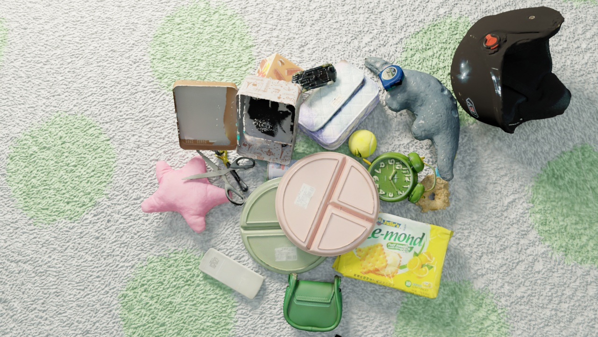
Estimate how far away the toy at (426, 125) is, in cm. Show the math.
Opposite edges: (365, 58), (453, 174)
Physical size across the line of sight: about 33.5 cm
Apparent size = sqrt((453 - 365)^2 + (174 - 58)^2) = 146 px
Focal length: about 430 px
Distance = focal length * physical size / apparent size = 430 * 33.5 / 146 = 98.7 cm
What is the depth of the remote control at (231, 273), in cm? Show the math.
Opposite edges: (202, 257), (259, 289)
Physical size across the line of sight: about 15.0 cm
Apparent size = sqrt((259 - 202)^2 + (289 - 257)^2) = 65 px
Distance = focal length * physical size / apparent size = 430 * 15.0 / 65 = 99.2 cm
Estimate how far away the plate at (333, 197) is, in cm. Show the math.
Opposite edges: (275, 203), (379, 203)
Physical size across the line of sight: about 22.7 cm
Apparent size = 379 - 275 = 104 px
Distance = focal length * physical size / apparent size = 430 * 22.7 / 104 = 93.9 cm
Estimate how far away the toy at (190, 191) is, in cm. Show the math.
Opposite edges: (155, 173), (228, 201)
Physical size across the line of sight: about 18.0 cm
Apparent size = sqrt((228 - 155)^2 + (201 - 173)^2) = 78 px
Distance = focal length * physical size / apparent size = 430 * 18.0 / 78 = 99.2 cm
